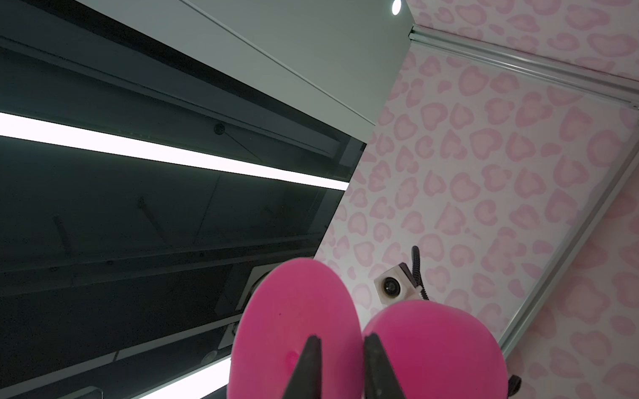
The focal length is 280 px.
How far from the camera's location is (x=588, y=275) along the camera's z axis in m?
0.550

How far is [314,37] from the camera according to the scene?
6.043 ft

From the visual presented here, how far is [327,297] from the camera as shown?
4.07 inches

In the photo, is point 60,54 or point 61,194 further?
point 61,194

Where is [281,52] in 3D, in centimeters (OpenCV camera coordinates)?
(-23.1, -85.8, 175.5)

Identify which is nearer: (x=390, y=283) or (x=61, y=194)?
(x=390, y=283)

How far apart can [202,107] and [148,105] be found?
34.7 centimetres

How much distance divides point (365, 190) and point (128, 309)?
248.4 centimetres

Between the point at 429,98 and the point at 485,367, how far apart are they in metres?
0.725

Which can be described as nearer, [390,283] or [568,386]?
[390,283]

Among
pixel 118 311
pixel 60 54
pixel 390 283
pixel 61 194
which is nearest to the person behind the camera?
pixel 390 283

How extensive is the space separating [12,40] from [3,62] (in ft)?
0.792

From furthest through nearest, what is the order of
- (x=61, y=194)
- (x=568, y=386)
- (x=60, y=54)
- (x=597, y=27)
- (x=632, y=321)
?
(x=61, y=194) → (x=60, y=54) → (x=568, y=386) → (x=632, y=321) → (x=597, y=27)

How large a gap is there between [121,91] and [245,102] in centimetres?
79.8

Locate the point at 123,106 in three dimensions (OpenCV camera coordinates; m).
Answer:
(-1.286, -0.579, 1.947)

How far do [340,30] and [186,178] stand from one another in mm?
1720

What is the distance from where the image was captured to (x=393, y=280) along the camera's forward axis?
32.4cm

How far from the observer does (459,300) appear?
696mm

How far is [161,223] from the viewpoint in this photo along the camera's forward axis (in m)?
2.620

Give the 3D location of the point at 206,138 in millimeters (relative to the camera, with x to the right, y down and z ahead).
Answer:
(-954, -492, 2470)

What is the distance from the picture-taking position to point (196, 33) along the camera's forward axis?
4.632ft

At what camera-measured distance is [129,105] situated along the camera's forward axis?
1960mm

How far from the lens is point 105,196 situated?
2200mm
